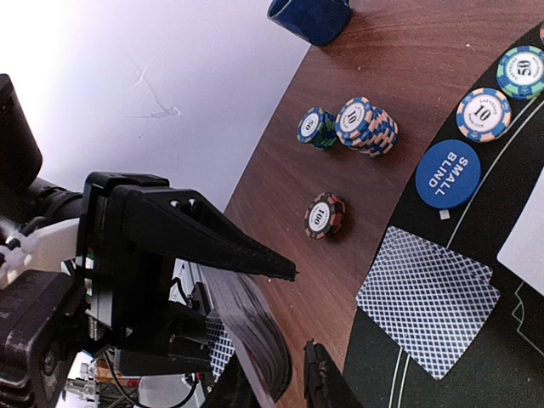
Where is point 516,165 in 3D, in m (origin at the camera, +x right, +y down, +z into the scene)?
(0.141, -0.021, 0.128)

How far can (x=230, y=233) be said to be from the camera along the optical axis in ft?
0.49

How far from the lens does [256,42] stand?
42.7 centimetres

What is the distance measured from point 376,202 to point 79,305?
0.677ft

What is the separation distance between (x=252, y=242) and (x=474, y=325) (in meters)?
0.13

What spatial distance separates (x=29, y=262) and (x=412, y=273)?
203 millimetres

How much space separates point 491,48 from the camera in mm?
154

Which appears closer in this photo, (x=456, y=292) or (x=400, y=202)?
(x=456, y=292)

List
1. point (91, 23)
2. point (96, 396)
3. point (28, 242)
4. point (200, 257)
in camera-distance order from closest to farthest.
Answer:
point (28, 242) → point (200, 257) → point (91, 23) → point (96, 396)

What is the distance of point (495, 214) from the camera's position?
0.13m

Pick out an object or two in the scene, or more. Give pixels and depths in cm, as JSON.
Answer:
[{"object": "dark blue container", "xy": [311, 17], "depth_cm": 31.7}, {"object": "lone chip", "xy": [325, 215], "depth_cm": 24.6}, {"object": "blue small-blind disc", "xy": [448, 173], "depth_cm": 16.4}]

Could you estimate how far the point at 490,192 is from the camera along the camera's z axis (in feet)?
0.46

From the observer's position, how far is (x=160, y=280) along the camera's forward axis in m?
0.16

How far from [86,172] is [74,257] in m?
0.41

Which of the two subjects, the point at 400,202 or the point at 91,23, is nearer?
the point at 400,202

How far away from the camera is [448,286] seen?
0.14m

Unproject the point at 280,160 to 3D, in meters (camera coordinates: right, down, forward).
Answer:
(0.006, -0.053, 0.369)

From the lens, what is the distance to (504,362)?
0.332 ft
